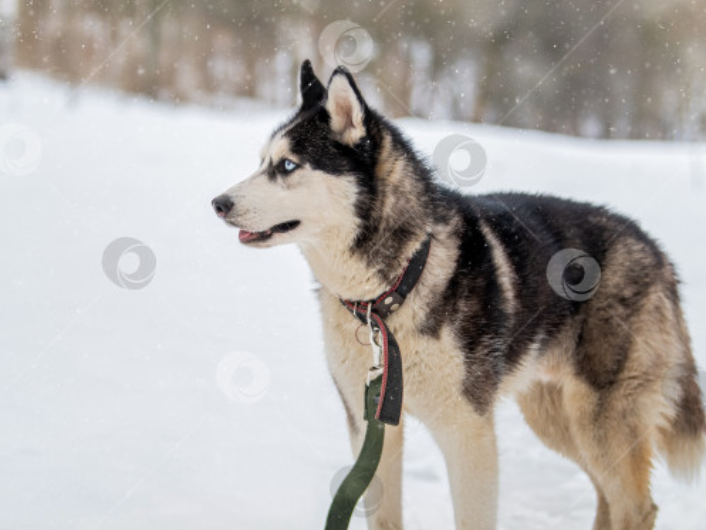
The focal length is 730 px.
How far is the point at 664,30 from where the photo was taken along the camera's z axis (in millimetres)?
14983

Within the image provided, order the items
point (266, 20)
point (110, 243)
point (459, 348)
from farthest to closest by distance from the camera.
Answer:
point (266, 20) → point (110, 243) → point (459, 348)

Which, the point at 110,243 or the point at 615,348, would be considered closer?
the point at 615,348

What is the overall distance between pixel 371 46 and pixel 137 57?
13.8 feet

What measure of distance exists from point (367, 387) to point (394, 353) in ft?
0.53

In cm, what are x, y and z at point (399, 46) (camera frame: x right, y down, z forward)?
(90, -421, 1425)

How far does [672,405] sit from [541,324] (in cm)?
78

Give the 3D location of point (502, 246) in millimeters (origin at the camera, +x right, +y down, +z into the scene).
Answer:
(611, -75, 3025)

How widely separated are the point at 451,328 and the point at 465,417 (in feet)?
1.07

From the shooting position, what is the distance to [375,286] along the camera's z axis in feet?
8.72

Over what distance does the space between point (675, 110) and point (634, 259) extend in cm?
1545

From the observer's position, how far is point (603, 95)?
17535 millimetres

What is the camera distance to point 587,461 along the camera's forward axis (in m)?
3.25

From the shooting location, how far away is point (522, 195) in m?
3.52

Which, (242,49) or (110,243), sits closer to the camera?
(110,243)

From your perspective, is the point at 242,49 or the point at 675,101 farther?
the point at 675,101

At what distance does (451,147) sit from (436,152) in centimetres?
94

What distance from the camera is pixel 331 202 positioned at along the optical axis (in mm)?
2639

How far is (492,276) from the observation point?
2850mm

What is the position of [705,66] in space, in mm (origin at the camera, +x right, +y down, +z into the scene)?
(7097, -4002, 15169)

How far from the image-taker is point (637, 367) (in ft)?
10.5

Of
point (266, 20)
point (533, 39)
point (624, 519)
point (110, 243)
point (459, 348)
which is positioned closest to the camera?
point (459, 348)

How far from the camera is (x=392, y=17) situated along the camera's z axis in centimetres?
1374
